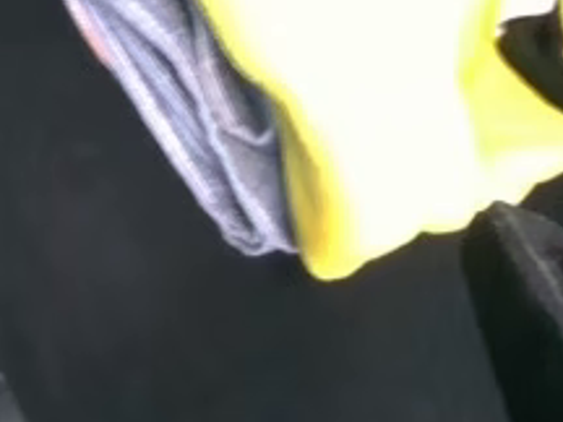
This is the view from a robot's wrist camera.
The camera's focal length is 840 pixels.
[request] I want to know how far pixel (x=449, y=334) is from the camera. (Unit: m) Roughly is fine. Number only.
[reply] 0.40
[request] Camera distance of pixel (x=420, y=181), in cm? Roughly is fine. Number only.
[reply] 28
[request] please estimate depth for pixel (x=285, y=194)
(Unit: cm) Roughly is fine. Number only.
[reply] 31
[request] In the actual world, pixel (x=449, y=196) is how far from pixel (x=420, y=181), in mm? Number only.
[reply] 14
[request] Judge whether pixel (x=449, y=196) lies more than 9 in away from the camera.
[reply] Yes.
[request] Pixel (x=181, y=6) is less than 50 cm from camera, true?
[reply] Yes.
